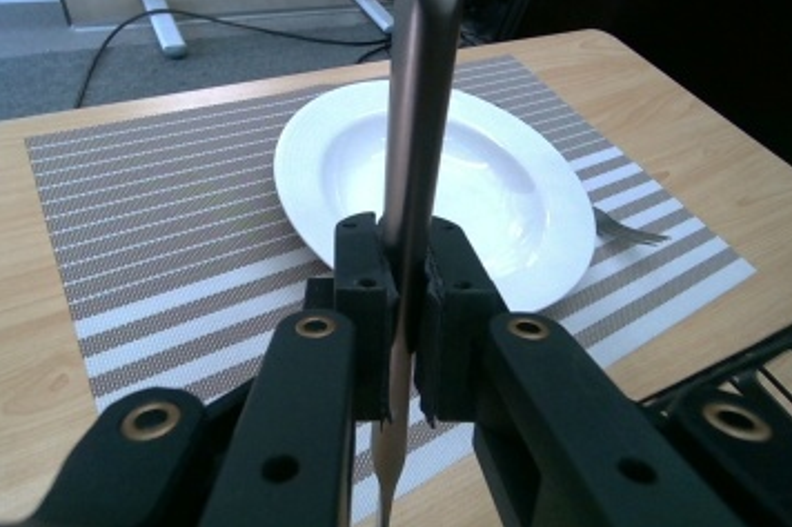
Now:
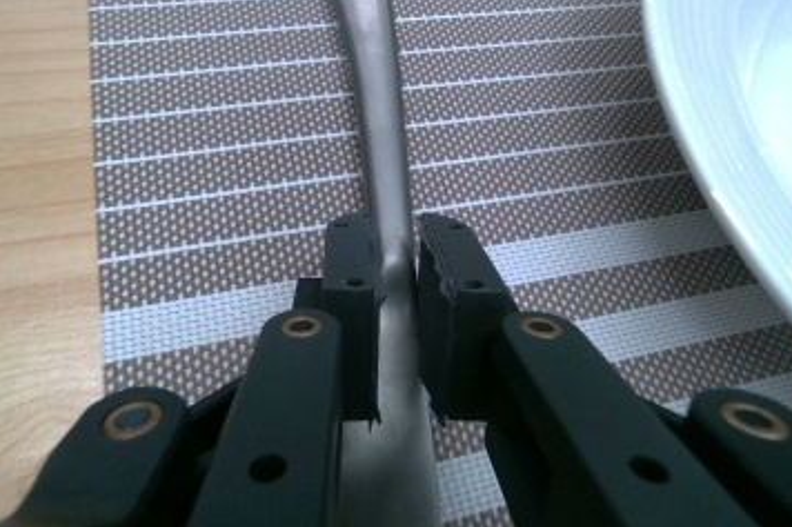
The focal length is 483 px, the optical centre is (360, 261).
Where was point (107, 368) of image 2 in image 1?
[80, 341]
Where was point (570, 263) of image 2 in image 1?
[278, 268]
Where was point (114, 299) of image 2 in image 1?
[78, 316]
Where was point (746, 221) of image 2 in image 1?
[307, 233]
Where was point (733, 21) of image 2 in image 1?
[319, 165]
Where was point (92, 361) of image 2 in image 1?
[72, 340]
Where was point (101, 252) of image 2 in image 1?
[68, 300]
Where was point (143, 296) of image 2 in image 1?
[90, 313]
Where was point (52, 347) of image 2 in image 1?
[53, 339]
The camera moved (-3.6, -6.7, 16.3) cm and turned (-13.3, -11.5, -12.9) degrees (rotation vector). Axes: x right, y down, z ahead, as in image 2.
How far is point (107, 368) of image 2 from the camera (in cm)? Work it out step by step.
Match in image 1: (80, 341)
Lens distortion: small
Without the rotation = (80, 341) rotated by (13.3, 11.5, 12.9) degrees = (199, 178)
Disparity in y = 178 - 368 = -190 px
Pixels from centre = 178 - 261 = -83 px
Depth = (focal length × move down - pixels from centre × move ahead) / disparity = (483 × (-6.7) - (-83) × 16.3) / (-190) = (-3236.1 - (-1352.9)) / (-190) = -1883.2 / (-190) = 9.9 cm
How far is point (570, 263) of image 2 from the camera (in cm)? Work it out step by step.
Match in image 1: (278, 268)
Lens distortion: small
Without the rotation = (278, 268) rotated by (13.3, 11.5, 12.9) degrees = (388, 147)
Disparity in x = 388 - 570 = -182 px
Pixels from centre = 388 - 360 = 28 px
Depth = (focal length × move right - pixels from centre × move ahead) / disparity = (483 × (-3.6) - 28 × 16.3) / (-182) = (-1738.8 - 456.4) / (-182) = -2195.2 / (-182) = 12.1 cm
